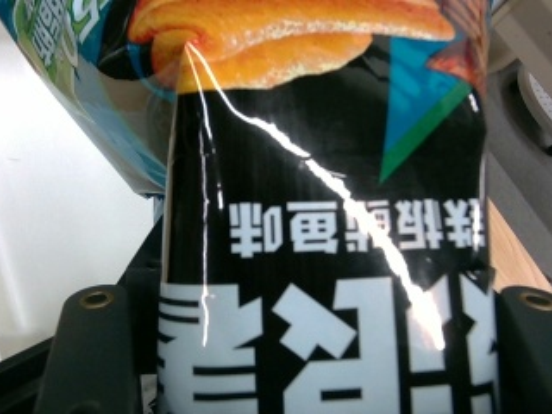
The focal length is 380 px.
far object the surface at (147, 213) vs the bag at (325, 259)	the surface at (147, 213)
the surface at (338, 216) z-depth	6.1 cm
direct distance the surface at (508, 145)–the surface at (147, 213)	168.8 cm
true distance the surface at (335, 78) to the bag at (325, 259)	2.9 cm
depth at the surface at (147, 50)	6.6 cm
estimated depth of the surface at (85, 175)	28.7 cm
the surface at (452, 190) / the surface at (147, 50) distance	5.8 cm
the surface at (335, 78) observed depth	6.1 cm
